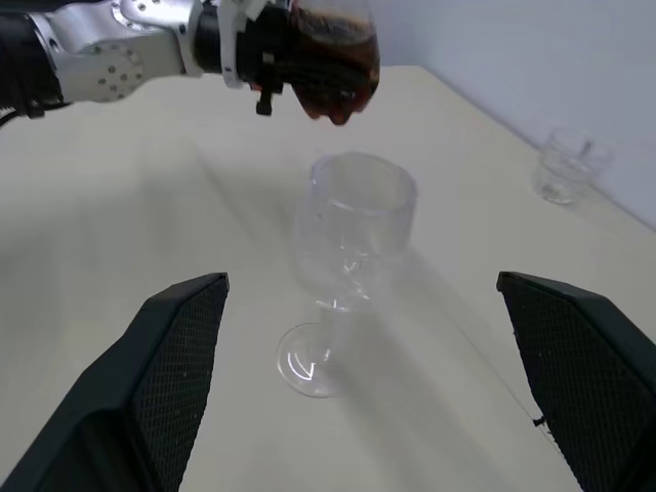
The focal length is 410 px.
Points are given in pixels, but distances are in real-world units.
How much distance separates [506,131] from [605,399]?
0.74 m

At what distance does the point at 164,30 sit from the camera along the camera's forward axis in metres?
0.31

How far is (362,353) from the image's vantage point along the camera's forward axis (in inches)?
13.55

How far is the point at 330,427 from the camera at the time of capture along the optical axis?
0.29m

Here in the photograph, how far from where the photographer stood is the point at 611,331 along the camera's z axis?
0.222 ft

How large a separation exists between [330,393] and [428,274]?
0.17 metres

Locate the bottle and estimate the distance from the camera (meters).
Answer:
(344, 47), 0.301 meters

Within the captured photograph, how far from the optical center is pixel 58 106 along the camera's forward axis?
0.32 meters

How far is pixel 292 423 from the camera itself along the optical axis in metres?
0.29

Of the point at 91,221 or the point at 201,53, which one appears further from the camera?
the point at 91,221

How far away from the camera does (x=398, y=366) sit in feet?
1.12

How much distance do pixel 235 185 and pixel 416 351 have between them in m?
0.28

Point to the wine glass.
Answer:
(353, 231)

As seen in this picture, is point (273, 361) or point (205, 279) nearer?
point (205, 279)

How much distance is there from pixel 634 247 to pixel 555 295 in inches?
22.47

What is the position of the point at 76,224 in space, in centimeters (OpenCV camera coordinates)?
(-24.4, -2.1, 39.7)

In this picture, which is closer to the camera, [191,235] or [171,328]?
[171,328]

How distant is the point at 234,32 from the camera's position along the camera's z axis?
0.29m

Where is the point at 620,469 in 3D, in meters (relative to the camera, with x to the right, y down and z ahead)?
(0.046, 0.035, 0.063)
